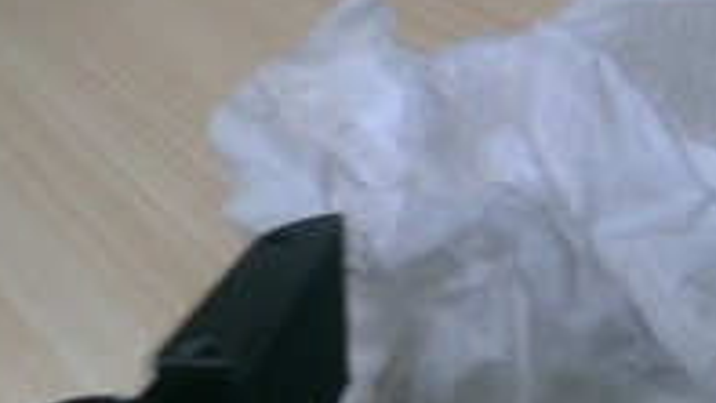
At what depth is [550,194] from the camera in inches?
4.19

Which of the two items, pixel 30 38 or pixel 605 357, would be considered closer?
pixel 605 357

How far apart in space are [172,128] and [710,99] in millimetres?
111

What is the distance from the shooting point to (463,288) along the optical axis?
0.095 meters

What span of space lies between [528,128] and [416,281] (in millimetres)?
36

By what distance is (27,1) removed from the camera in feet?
0.698

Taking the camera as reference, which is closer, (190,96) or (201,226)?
(201,226)

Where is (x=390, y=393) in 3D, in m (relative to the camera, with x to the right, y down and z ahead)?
(0.004, 0.023, 0.096)

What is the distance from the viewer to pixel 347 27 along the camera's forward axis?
4.53 inches

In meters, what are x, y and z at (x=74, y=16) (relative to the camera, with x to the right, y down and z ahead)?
(-0.067, -0.045, 0.206)

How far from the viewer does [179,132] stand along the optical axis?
178mm

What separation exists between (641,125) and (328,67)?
4.7cm

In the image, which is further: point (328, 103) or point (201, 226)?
point (201, 226)

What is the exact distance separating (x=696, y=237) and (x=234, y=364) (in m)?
0.053

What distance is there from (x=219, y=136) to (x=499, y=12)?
97 millimetres

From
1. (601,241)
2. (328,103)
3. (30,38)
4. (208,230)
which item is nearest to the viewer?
(601,241)

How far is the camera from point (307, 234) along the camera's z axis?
8.7 cm

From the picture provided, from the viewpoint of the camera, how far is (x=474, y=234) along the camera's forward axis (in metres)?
0.093

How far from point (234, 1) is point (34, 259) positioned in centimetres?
7.5

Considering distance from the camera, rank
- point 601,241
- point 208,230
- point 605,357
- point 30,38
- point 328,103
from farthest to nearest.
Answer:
point 30,38
point 208,230
point 328,103
point 601,241
point 605,357

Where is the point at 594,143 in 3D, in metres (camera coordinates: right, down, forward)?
(0.032, -0.008, 0.105)

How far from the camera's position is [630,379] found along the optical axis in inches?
3.12

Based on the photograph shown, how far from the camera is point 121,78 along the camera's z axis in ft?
0.625
